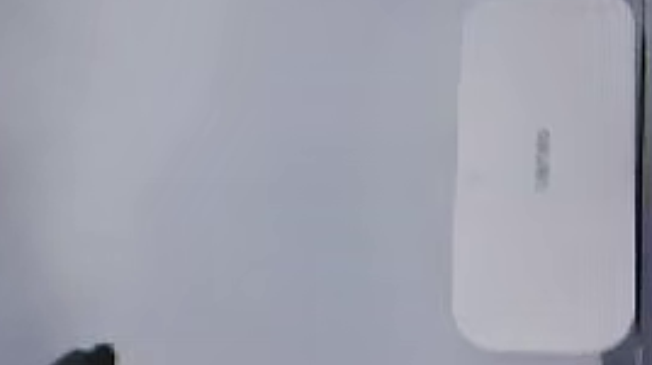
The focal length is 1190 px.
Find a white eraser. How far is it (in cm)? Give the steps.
Position in the image: (548, 74)
Endpoints: (459, 171), (636, 173)
Span in pixels = √((636 − 459)² + (173 − 171)²) = 177 px
Actual span ≈ 6.1 cm
Depth = focal length × actual span / span in pixels = 1190 × 6.1 / 177 = 41.0 cm
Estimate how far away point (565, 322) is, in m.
0.40
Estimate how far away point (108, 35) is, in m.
0.49
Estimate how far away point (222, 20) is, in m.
0.48
